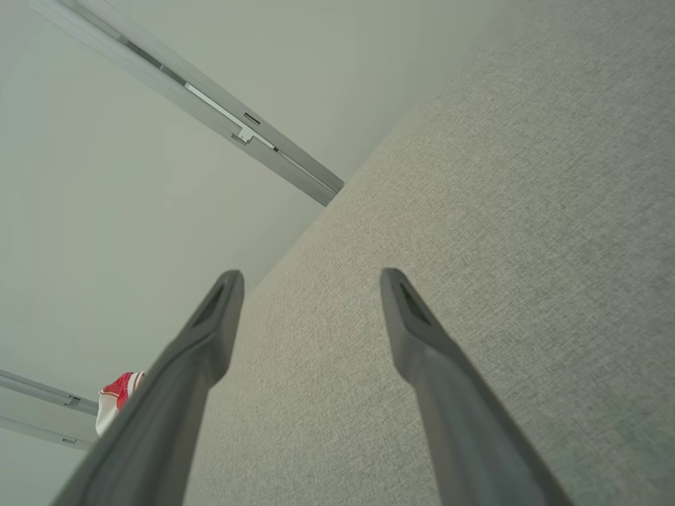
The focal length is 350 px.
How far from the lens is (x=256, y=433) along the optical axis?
0.964 feet

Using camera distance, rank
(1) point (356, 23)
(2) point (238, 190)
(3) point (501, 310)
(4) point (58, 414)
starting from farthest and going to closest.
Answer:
(4) point (58, 414) → (2) point (238, 190) → (1) point (356, 23) → (3) point (501, 310)

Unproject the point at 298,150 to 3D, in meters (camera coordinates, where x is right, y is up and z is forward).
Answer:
(-0.077, 0.204, 0.677)

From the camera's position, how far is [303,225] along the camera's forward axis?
757 millimetres

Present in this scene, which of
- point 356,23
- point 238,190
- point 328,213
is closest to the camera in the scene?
point 328,213

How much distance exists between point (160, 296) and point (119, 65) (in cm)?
48.3

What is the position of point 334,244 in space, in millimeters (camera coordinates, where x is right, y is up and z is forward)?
(-3, 8, 359)

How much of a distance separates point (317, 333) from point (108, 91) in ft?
1.882

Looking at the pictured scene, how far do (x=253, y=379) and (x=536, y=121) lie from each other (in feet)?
1.055

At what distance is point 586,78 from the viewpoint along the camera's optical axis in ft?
0.749

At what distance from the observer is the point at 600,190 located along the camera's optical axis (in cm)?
18.5

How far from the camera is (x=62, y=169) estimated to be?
0.592 meters

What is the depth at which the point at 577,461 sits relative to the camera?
0.459 ft

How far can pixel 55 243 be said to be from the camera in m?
0.658

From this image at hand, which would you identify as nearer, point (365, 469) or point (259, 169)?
point (365, 469)

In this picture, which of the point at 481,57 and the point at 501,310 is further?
the point at 481,57

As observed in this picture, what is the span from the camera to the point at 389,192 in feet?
1.089

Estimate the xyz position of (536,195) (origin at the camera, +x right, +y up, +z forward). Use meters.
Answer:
(0.114, 0.033, 0.210)

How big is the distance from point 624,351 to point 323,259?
9.87 inches

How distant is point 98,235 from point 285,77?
1.632 ft

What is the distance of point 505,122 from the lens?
26.1 cm

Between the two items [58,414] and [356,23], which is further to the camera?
[58,414]

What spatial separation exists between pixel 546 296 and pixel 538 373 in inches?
1.47
